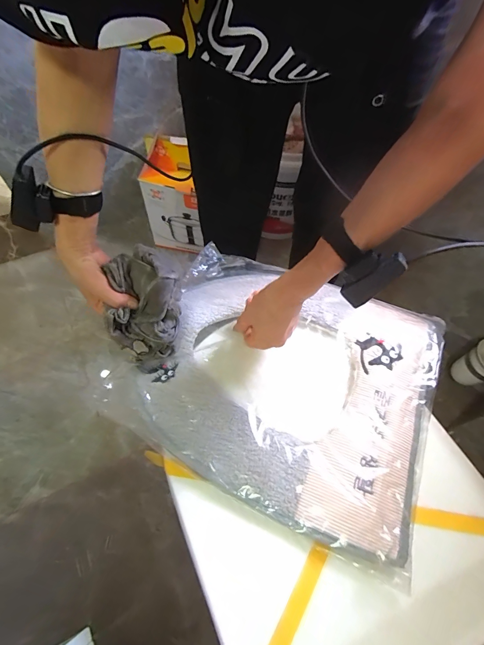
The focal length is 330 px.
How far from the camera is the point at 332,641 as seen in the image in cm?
32.6

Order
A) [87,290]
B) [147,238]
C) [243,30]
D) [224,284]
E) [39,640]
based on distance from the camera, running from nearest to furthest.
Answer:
[243,30], [87,290], [224,284], [39,640], [147,238]

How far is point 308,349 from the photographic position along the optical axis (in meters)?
0.496

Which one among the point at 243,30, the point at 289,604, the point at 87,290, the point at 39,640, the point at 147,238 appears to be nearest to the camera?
the point at 243,30

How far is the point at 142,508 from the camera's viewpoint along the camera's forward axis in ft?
2.680

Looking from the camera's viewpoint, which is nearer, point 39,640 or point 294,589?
point 294,589

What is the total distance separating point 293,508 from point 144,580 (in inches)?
23.71

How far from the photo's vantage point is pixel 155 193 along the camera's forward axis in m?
1.020

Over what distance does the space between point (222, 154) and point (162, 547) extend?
2.829 ft

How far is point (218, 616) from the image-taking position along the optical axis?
33.7 cm

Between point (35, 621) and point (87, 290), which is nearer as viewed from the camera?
point (87, 290)

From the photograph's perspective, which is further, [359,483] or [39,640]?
[39,640]

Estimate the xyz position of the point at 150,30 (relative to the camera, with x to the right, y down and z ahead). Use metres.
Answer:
(-0.058, -0.186, 0.211)

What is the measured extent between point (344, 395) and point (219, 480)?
7.84 inches

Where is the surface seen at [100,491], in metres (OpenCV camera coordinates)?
(-0.350, 0.419, 0.816)

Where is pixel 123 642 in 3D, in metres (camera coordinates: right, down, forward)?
(-0.244, 0.657, 0.678)

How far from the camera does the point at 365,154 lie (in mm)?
504

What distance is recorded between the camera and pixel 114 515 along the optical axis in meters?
0.801

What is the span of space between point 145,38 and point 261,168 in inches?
15.02

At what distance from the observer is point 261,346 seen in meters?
0.438

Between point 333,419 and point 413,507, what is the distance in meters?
0.126

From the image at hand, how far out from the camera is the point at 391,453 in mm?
400

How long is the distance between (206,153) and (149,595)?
0.913 m
